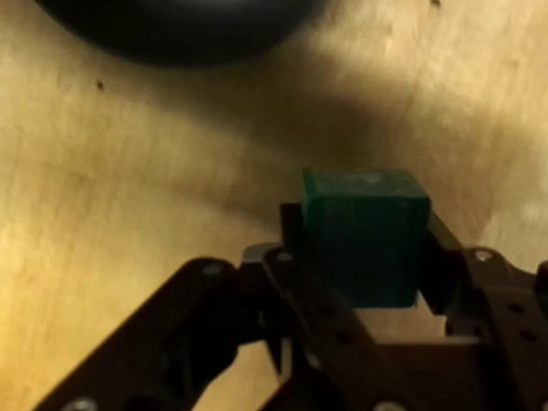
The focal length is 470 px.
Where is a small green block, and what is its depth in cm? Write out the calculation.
Location: (365, 249)
Endpoints: (305, 239), (425, 239)
Size in pixels = 425 − 305 = 120 px
Real size ≈ 3.7 cm
Depth = focal length × real size ÷ size in pixels = 470 × 3.7 ÷ 120 = 14.5 cm
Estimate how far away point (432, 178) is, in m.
0.281
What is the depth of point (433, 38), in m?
0.272
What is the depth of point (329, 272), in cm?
14.6
